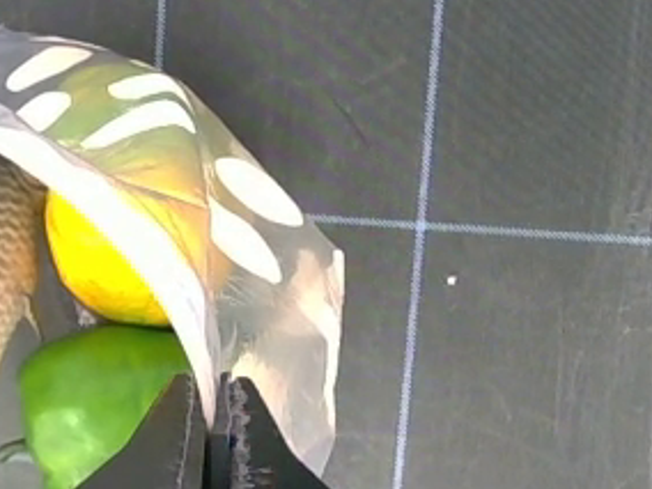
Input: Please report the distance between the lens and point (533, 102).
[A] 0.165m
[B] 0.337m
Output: B
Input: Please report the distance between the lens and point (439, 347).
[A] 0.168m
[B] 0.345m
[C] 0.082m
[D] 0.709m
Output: B
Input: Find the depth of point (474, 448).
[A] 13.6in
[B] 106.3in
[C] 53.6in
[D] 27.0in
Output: A
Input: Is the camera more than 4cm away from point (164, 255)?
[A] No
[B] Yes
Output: B
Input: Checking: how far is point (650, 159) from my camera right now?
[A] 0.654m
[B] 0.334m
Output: B
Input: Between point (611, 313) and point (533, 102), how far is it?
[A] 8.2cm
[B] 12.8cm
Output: A
